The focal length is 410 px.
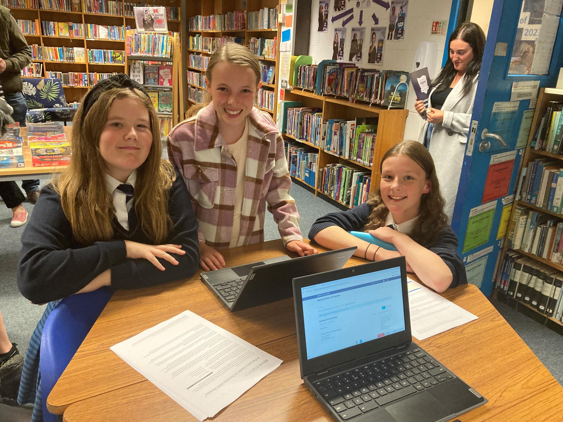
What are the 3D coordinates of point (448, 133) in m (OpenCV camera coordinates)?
(1.07, -0.49, 2.59)

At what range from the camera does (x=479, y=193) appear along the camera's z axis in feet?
7.22

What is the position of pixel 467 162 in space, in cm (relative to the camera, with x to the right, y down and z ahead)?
(96, -25, 208)

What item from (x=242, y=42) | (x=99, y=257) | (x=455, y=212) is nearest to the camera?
(x=99, y=257)

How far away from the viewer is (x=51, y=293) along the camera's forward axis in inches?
40.5

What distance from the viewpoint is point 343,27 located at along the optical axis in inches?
159

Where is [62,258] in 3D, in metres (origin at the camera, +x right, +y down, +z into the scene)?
(-0.56, 0.12, 1.03)

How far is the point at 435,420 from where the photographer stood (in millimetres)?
758

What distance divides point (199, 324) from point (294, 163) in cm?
387

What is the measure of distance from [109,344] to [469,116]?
7.70 ft

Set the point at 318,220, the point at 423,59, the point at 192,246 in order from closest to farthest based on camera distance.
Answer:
the point at 192,246, the point at 318,220, the point at 423,59

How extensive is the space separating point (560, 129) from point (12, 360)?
2.81 metres

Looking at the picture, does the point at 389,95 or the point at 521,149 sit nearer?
the point at 521,149

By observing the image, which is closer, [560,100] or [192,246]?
[192,246]

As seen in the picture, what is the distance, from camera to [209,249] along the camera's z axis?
1.36 m

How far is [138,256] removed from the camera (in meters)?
1.16

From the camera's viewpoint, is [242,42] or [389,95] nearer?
[389,95]

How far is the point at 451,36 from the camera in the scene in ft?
8.40

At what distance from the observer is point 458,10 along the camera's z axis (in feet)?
9.20

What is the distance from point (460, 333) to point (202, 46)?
21.8 ft

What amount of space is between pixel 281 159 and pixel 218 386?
969mm

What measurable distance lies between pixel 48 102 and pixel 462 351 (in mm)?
5564

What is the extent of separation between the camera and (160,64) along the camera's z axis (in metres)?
5.78
